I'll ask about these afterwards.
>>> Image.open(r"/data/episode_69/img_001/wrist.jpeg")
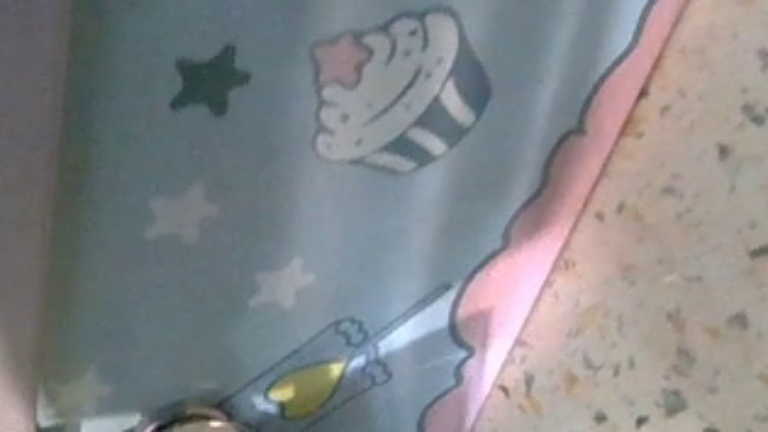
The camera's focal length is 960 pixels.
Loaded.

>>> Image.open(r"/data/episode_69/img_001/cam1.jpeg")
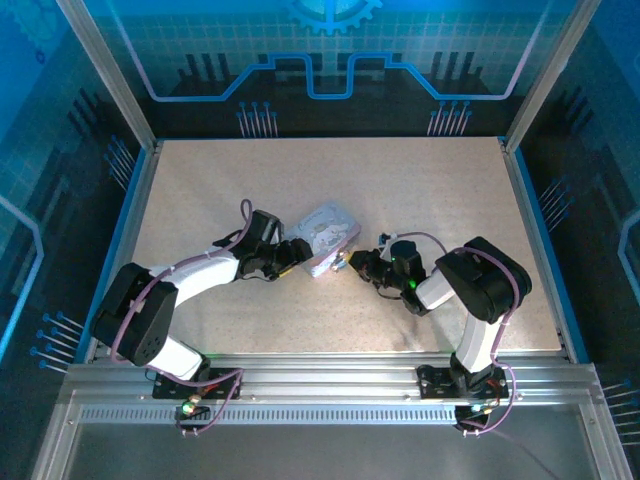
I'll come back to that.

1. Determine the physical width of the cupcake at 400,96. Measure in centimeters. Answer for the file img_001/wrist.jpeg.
Roughly 1.6 cm
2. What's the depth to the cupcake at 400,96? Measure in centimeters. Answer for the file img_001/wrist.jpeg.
Roughly 8.6 cm
